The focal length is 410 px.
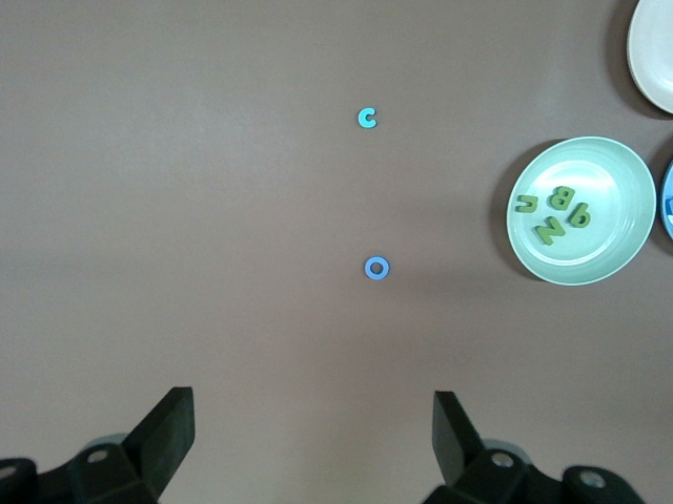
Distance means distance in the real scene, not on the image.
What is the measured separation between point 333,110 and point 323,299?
26.0cm

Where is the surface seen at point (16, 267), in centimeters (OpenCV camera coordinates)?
(-46.0, 1.5, 57.5)

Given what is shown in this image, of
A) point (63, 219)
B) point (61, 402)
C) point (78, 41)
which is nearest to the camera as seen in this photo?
point (78, 41)

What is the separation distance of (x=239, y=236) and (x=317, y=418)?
30.2cm

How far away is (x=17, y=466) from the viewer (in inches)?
3.99

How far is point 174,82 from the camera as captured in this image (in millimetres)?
526

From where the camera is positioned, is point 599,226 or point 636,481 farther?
point 636,481

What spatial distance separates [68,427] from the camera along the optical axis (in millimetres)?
627

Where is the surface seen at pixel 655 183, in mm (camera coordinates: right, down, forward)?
(433, -101, 554)

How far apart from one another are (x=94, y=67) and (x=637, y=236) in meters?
0.753

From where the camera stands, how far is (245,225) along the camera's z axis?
1.853ft

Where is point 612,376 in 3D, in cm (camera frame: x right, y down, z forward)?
(41.4, 18.2, 61.3)

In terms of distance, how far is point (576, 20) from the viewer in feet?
1.685

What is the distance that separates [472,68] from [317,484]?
65.7 cm

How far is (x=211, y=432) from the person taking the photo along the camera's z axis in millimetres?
630

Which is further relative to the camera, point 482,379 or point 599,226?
point 482,379

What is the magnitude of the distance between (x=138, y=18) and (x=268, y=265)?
0.356m

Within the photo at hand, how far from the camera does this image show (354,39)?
51.7 cm

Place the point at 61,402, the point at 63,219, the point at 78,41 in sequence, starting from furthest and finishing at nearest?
the point at 61,402, the point at 63,219, the point at 78,41

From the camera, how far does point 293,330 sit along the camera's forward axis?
0.597 meters

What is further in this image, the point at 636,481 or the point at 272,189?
the point at 636,481

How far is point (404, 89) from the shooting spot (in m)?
0.529

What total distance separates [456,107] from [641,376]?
49.2 centimetres
